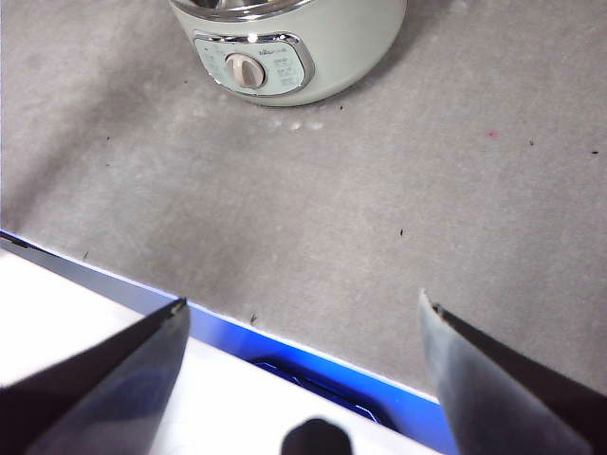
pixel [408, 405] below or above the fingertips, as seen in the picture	below
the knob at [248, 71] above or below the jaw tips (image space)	above
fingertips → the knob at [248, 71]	13.2 inches
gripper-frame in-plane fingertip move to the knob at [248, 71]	left 2.4 inches, then up 2.4 inches
